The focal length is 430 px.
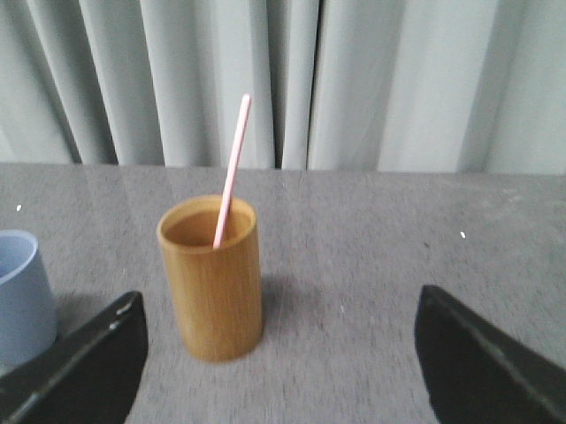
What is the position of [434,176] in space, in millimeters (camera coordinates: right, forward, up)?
(241, 683, 40)

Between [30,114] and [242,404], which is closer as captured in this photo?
[242,404]

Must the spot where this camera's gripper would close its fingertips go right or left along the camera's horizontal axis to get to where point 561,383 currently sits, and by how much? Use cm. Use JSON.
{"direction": "right", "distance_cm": 4.3}

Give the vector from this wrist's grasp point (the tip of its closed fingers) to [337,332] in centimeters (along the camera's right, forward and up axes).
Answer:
(5.2, 30.7, -9.5)

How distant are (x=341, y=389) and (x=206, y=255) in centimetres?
16.5

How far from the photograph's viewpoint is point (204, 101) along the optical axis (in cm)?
70.5

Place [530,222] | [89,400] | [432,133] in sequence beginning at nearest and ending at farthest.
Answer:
[89,400] → [530,222] → [432,133]

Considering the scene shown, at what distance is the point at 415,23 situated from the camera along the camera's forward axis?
24.12 inches

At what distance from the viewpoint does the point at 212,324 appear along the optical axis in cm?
36.8

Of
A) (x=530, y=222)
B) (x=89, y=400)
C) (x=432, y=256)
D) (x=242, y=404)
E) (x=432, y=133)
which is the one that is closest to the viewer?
(x=89, y=400)

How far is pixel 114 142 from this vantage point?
2.447 feet

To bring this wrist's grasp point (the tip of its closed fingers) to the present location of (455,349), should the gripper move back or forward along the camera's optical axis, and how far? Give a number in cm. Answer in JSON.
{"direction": "back", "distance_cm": 2.4}

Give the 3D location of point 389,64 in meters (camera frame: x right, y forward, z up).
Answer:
(0.163, 0.650, 0.203)

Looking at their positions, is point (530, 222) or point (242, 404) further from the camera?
point (530, 222)

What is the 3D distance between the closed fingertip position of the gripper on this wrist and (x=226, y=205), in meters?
0.28

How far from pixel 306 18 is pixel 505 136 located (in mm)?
363

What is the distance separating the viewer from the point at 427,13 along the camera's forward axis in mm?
600

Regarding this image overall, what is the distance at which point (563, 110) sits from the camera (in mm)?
641

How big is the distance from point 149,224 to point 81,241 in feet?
0.28

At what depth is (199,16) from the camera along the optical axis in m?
0.64

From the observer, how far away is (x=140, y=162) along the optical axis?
30.22 inches

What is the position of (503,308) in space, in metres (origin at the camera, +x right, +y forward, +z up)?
(0.226, 0.444, -0.108)

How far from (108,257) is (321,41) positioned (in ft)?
1.33

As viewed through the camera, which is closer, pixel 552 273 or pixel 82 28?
pixel 552 273

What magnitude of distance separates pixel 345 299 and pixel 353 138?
315 mm

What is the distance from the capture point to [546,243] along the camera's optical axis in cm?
53.4

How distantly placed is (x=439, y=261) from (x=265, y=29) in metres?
0.39
